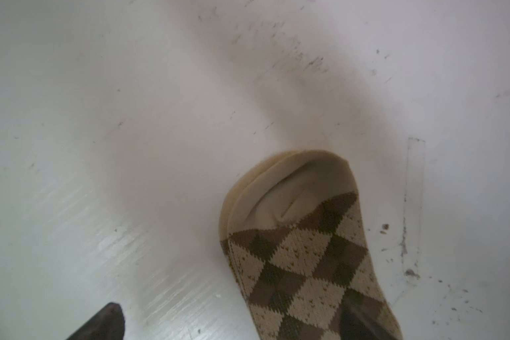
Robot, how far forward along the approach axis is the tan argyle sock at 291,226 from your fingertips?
~4.9 centimeters
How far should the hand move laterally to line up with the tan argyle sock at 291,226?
right by 3.7 centimeters
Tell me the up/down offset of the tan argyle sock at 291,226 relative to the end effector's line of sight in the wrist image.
up by 0.9 centimeters
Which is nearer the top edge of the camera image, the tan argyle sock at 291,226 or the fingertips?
the tan argyle sock at 291,226
